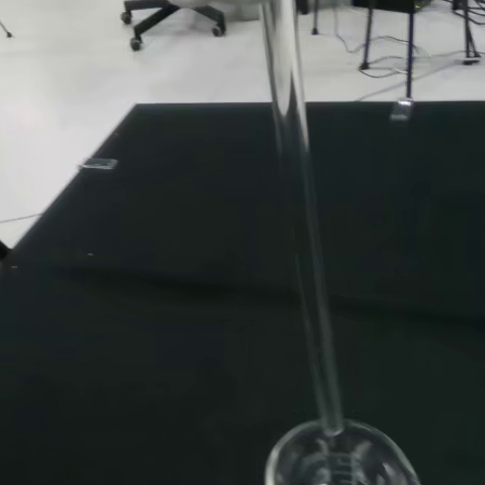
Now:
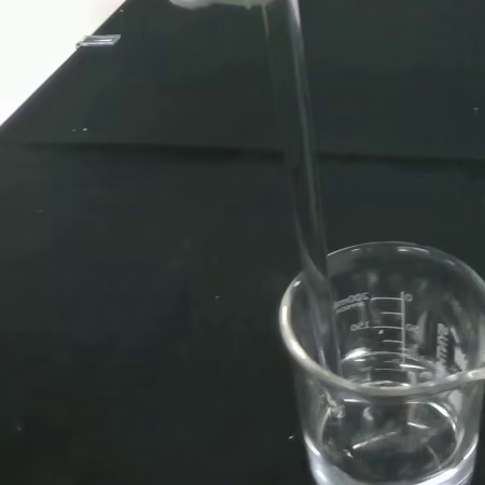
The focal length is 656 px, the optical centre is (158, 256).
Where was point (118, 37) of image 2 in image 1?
[115, 162]
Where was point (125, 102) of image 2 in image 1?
[124, 229]
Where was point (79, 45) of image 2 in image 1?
[80, 167]
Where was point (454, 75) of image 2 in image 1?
[395, 224]
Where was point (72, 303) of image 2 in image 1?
[90, 424]
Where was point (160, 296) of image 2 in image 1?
[163, 420]
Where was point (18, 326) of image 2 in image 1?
[46, 444]
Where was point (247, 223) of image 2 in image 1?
[232, 354]
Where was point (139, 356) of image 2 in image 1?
[149, 475]
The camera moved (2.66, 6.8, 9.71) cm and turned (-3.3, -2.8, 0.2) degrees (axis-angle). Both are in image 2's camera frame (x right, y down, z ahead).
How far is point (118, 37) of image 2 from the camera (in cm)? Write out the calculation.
Same point in image 1: (115, 162)
Lens distortion: small
With the camera's turn undone = (115, 162) rotated by (3.3, 2.8, -0.2) degrees = (146, 123)
Disparity in y = 123 - 37 = 86 px
Pixels from centre = 123 - 256 = -133 px
Depth = (focal length * move down - pixels from centre * move ahead) / disparity = (656 * 6.8 - (-133) * 9.71) / 86 = (4460.8 - (-1291.43)) / 86 = 5752.23 / 86 = 66.9 cm
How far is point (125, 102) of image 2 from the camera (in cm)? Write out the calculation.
Same point in image 1: (124, 229)
Lens distortion: small
With the camera's turn undone = (124, 229) rotated by (3.3, 2.8, -0.2) degrees = (156, 191)
Disparity in y = 191 - 102 = 89 px
Pixels from centre = 191 - 256 = -65 px
Depth = (focal length * move down - pixels from centre * move ahead) / disparity = (656 * 6.8 - (-65) * 9.71) / 89 = (4460.8 - (-631.15)) / 89 = 5091.95 / 89 = 57.2 cm
